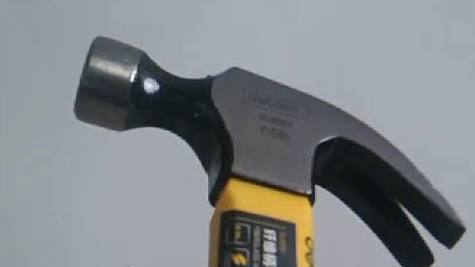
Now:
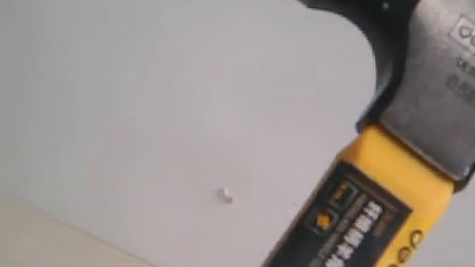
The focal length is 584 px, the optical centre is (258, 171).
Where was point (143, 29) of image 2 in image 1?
out of view
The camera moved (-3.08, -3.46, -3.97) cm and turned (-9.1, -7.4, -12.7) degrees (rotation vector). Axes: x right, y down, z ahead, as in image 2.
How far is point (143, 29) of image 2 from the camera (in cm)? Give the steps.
Match in image 1: out of view, so can't triangulate
Estimated depth ≈ 61.5 cm
